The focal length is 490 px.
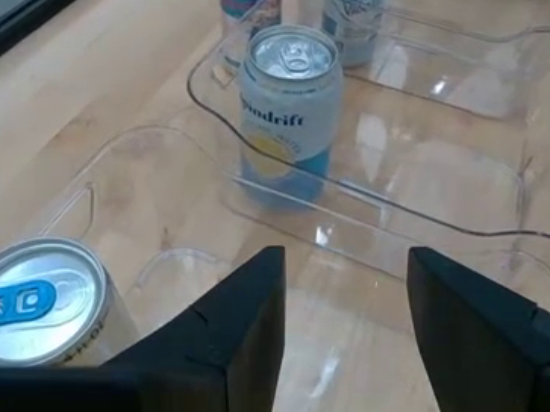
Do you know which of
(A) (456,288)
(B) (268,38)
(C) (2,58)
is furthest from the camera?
(C) (2,58)

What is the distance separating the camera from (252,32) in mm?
402

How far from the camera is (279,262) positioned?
0.097 m

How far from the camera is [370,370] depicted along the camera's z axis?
306 mm

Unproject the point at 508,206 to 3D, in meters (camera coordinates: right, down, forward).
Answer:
(0.188, 0.001, 0.384)

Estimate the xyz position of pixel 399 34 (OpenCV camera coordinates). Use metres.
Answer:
(0.136, -0.188, 0.521)

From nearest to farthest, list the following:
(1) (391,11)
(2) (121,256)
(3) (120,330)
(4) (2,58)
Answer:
(3) (120,330) < (2) (121,256) < (4) (2,58) < (1) (391,11)

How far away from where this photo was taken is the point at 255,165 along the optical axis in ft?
1.133

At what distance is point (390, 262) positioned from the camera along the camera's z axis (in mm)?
352

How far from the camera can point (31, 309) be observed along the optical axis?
7.08 inches

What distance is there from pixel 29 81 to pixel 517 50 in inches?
19.38

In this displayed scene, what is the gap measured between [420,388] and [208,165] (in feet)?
0.748

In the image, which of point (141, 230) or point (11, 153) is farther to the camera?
point (11, 153)

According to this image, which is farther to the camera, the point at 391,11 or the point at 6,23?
the point at 391,11

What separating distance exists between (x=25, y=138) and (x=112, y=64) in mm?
113

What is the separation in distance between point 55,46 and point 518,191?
0.452m

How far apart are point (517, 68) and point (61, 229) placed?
455mm

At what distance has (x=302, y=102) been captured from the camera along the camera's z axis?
0.294 m

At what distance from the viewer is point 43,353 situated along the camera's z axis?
0.170 meters

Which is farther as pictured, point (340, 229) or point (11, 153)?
point (11, 153)

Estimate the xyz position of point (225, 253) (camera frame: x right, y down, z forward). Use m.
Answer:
(-0.035, 0.034, 0.354)

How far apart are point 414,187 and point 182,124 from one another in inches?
8.03

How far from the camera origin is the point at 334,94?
1.000 feet
